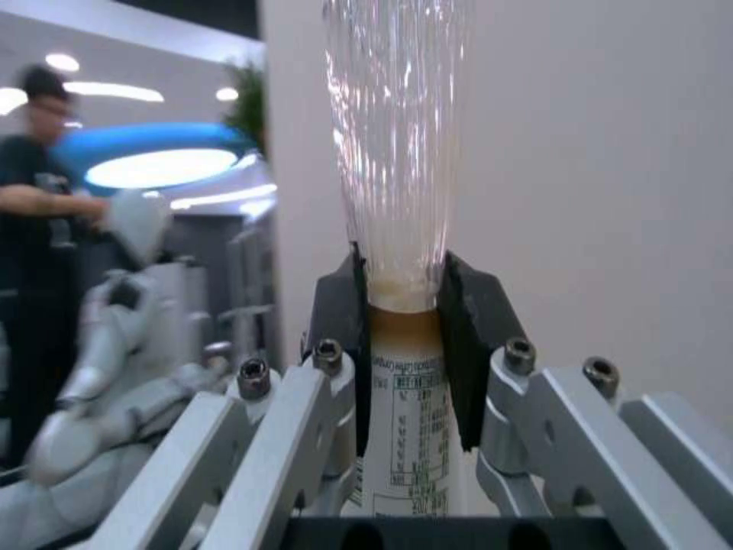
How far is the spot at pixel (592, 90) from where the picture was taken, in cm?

33cm

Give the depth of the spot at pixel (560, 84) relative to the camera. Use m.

0.35m

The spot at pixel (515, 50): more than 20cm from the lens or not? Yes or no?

yes

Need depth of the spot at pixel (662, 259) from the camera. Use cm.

31cm

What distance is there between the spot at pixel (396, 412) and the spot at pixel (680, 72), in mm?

344mm

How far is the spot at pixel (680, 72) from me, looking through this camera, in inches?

12in

